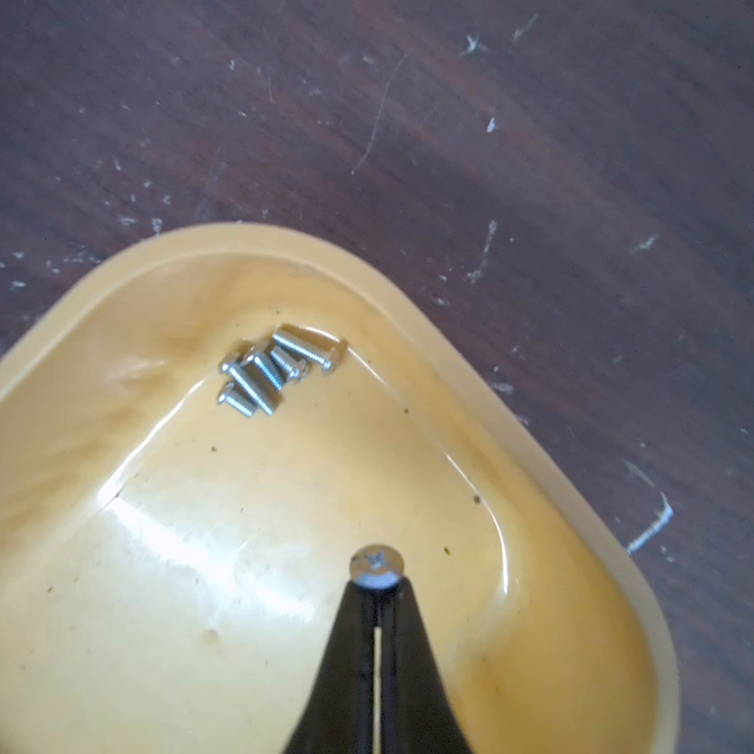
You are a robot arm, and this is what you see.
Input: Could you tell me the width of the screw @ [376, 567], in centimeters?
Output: 1.2 centimeters.
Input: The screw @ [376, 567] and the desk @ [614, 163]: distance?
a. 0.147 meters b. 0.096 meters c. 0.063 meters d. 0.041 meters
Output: a. 0.147 meters
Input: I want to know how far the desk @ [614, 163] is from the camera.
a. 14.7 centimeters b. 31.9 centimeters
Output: a. 14.7 centimeters
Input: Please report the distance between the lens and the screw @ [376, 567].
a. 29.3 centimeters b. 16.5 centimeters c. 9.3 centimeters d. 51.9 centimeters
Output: c. 9.3 centimeters
